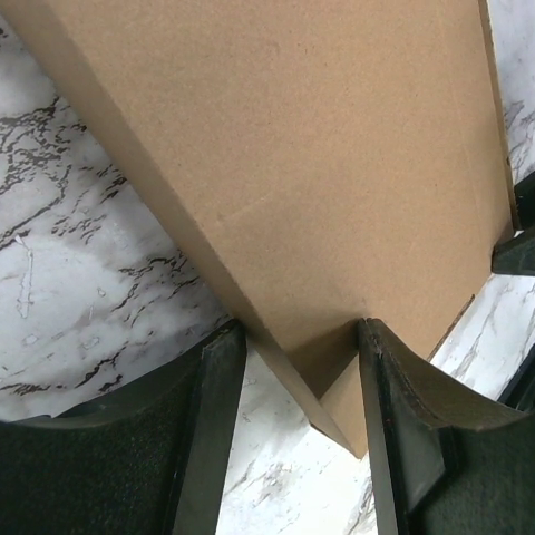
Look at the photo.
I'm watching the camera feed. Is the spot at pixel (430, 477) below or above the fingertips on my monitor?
Below
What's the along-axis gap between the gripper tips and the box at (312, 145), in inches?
0.7
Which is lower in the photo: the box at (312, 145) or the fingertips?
The fingertips
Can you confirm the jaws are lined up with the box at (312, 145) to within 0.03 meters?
No
